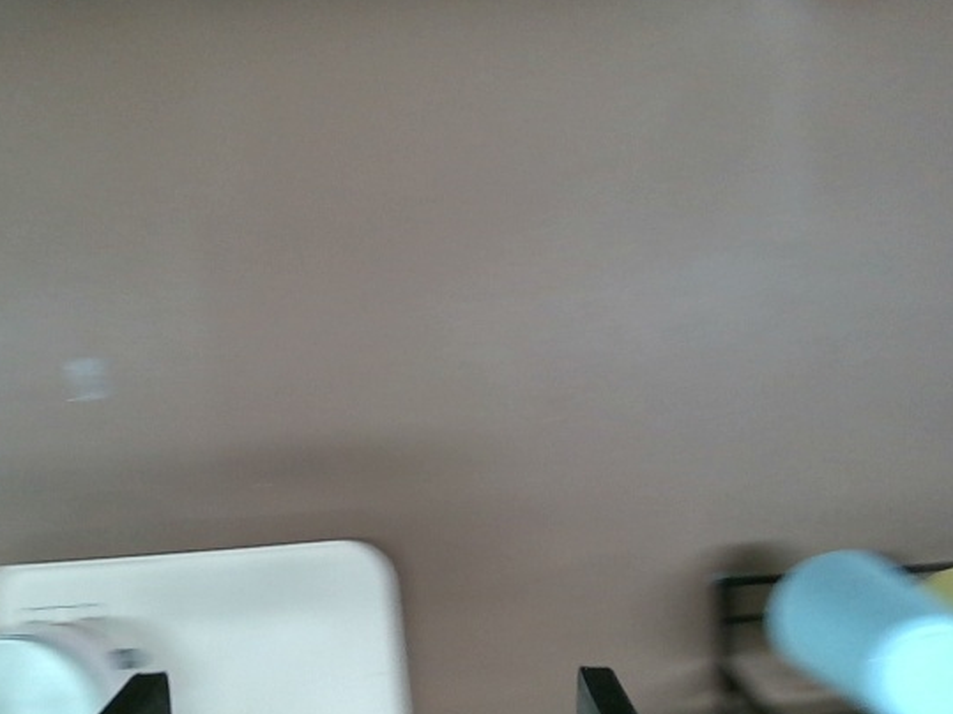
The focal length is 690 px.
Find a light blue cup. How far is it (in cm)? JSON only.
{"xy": [849, 617], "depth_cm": 34.7}
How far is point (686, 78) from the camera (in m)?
0.450
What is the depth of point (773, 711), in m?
0.472
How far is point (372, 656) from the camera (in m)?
0.489
